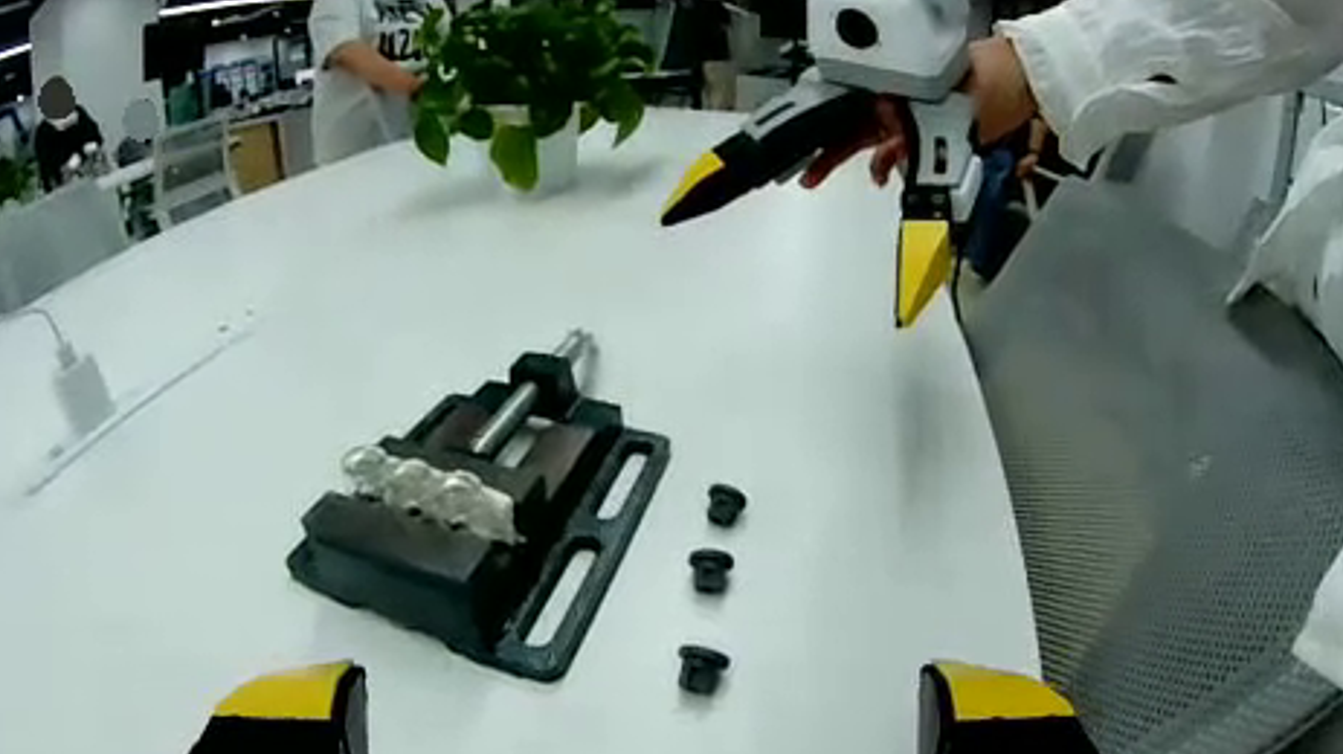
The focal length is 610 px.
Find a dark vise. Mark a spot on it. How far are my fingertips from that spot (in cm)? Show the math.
Where the fingertips would meet: pixel (645, 703), depth ≈ 11.6 cm
Dark vise: pixel (480, 529), depth ≈ 22.1 cm
Ahead = object depth − fingertip depth = 22.1 − 11.6 = 10.5 cm
Right of the fingertips ≈ -5.9 cm
Down from the fingertips ≈ -1.7 cm
Distance = √(ahead² + right² + down²) = √(10.5² + (-5.9)² + (-1.7)²) = 12.2 cm
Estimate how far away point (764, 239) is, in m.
0.682
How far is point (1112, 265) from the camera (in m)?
0.287
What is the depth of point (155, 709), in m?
0.177
